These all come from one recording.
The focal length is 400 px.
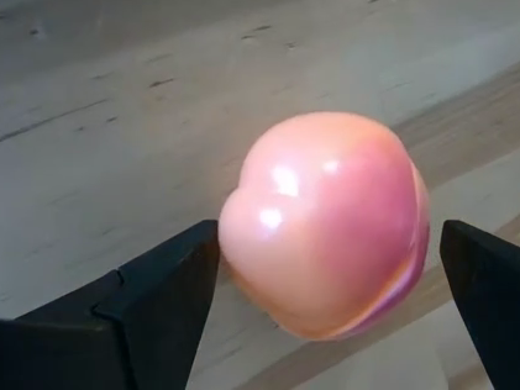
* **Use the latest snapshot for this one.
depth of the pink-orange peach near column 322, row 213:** 9.2cm
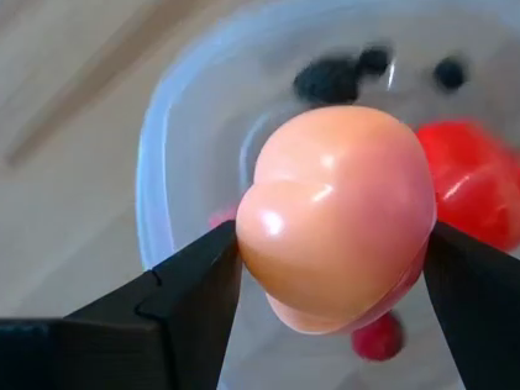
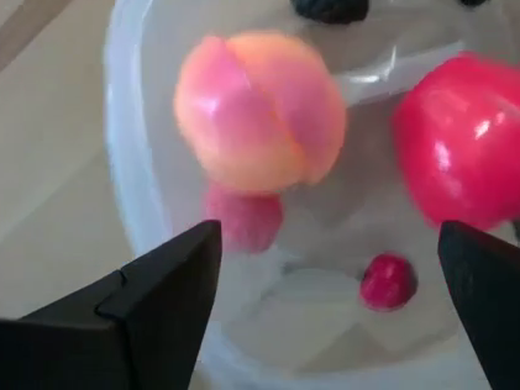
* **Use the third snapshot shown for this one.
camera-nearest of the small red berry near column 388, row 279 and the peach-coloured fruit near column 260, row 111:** The peach-coloured fruit
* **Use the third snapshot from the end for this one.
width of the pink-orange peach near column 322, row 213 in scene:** 5.5cm
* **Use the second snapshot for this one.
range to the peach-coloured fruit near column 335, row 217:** 8.3cm
